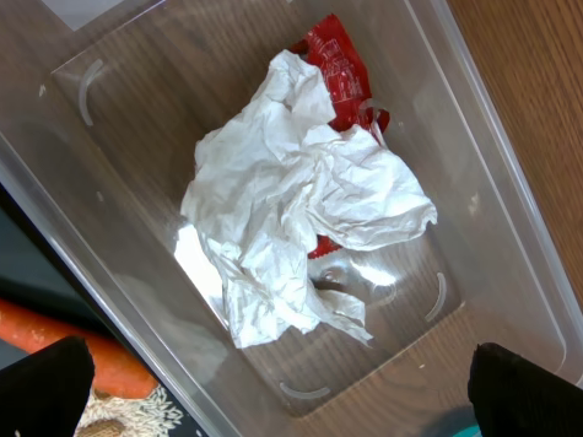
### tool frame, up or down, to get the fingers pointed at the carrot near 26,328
It's down.

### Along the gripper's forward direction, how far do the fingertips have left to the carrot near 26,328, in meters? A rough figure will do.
About 0.11 m along the axis.

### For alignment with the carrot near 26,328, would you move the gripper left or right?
Left, that's it.

